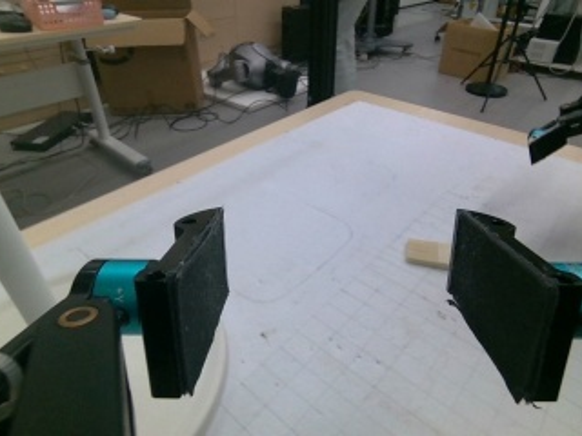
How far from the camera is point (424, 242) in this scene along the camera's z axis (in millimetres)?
385

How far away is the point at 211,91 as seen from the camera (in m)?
2.619

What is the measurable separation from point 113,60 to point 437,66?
2459 mm

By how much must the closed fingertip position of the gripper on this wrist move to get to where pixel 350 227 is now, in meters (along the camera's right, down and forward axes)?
(0.051, 0.003, 0.304)

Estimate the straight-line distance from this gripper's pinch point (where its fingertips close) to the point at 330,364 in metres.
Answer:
0.200

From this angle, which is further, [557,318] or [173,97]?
[173,97]

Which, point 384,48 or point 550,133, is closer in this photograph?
point 550,133

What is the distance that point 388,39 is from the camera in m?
3.732

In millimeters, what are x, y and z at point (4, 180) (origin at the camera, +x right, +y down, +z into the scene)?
(-1267, -165, 1765)

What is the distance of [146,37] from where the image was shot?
206.4 cm

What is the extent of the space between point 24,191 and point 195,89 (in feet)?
3.549

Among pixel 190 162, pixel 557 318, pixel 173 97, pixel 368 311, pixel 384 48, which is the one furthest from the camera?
pixel 384 48

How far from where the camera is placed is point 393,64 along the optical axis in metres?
3.303

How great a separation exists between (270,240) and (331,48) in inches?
49.54

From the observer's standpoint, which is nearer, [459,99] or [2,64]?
[2,64]

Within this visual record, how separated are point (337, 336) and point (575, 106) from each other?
31.3cm

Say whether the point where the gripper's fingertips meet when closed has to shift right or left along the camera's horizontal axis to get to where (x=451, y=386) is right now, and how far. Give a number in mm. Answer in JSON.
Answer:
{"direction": "right", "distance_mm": 100}

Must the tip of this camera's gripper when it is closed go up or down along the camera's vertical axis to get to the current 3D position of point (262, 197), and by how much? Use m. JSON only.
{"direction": "up", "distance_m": 0.032}

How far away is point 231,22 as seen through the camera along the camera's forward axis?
3.005 m

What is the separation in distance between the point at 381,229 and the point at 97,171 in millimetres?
1739

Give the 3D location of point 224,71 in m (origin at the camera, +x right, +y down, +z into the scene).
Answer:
(-0.436, -0.968, 2.614)

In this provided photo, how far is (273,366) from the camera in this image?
28.6cm

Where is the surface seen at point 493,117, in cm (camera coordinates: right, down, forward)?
(122.5, -60.9, 234.0)

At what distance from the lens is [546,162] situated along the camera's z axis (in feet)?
1.750

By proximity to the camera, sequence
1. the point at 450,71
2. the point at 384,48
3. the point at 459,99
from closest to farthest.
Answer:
1. the point at 459,99
2. the point at 450,71
3. the point at 384,48

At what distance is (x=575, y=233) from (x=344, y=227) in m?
0.244

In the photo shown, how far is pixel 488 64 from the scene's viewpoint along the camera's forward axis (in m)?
2.761
